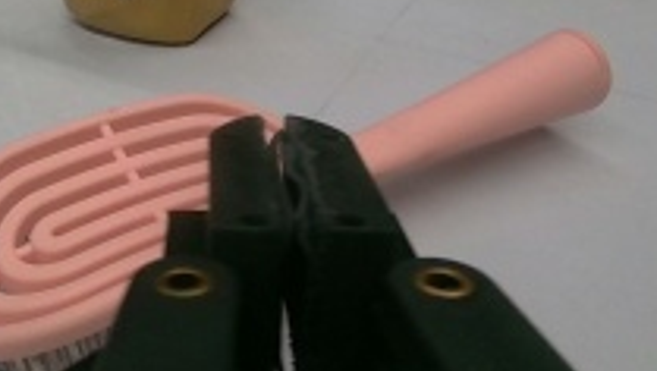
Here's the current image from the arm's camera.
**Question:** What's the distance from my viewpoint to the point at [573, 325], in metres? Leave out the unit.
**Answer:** 0.192

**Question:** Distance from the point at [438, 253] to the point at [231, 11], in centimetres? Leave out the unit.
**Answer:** 18.4

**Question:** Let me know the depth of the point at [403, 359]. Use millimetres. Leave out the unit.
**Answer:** 69

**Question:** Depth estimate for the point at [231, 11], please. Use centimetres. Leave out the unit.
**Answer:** 33.7

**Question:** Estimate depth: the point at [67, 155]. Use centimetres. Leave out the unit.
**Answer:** 17.4

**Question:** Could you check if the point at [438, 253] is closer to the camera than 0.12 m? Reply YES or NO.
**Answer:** NO

